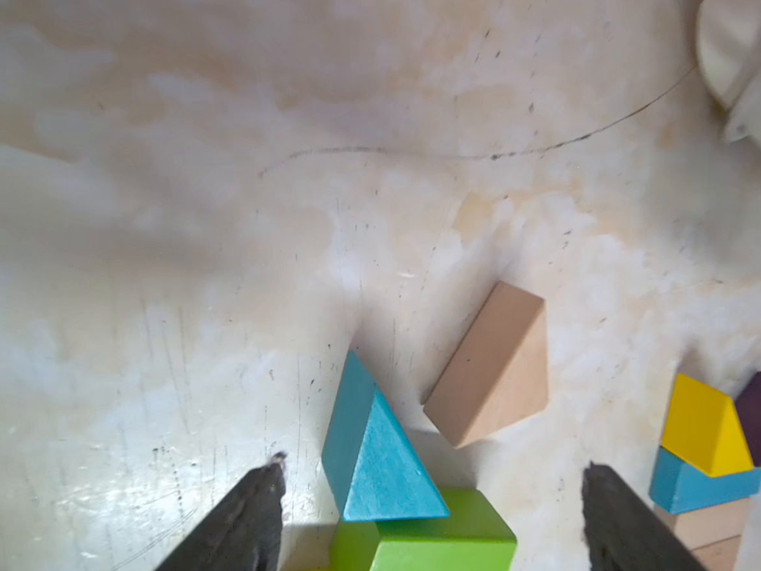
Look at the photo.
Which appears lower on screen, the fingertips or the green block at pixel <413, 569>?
In the photo, the green block at pixel <413, 569> appears lower than the fingertips.
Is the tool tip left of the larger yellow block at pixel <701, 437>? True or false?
true
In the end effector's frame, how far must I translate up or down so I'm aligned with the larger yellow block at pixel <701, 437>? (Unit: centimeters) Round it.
The gripper should go 10 centimeters down.
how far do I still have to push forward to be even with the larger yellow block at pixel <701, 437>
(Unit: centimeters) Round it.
Roughly 10 centimeters ahead of the tips.
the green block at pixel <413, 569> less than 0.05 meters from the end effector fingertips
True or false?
false
